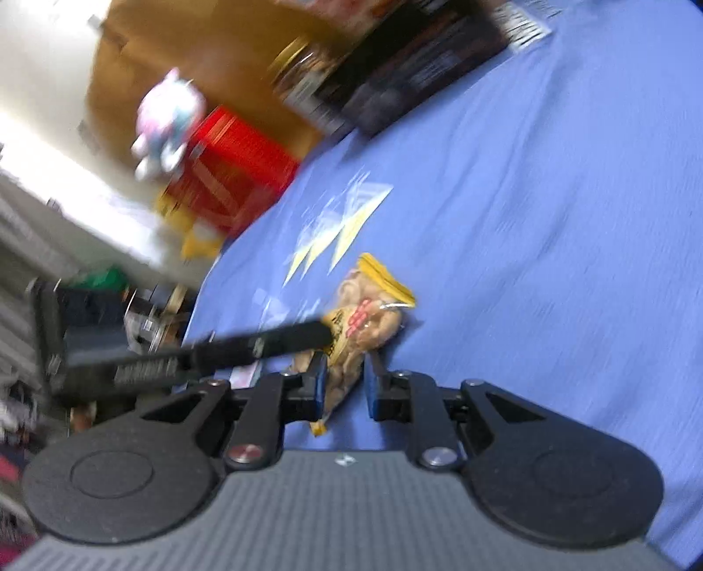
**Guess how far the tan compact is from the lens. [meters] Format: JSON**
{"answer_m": null}

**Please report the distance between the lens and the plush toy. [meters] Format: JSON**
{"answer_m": 0.439}

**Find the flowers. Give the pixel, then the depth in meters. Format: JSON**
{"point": null, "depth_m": null}

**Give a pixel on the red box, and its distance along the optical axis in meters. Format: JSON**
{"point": [232, 171], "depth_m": 0.522}

